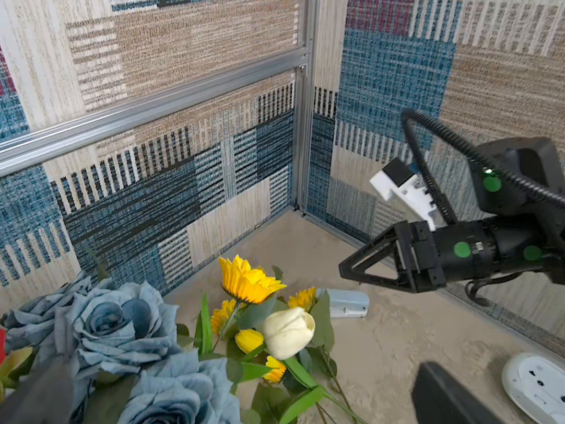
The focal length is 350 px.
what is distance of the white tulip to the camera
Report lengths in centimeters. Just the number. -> 29.2
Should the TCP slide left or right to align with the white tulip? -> right
